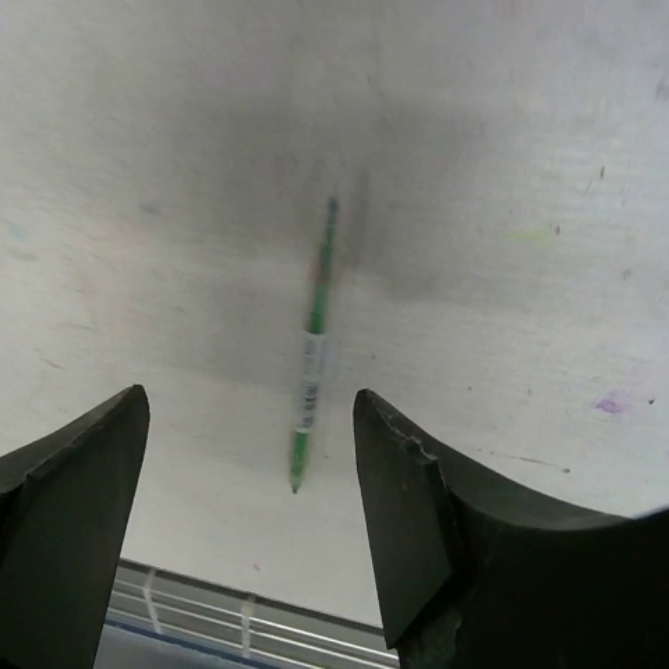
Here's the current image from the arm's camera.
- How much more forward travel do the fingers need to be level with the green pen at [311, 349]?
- 1.6in.
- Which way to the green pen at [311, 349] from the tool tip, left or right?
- Right.
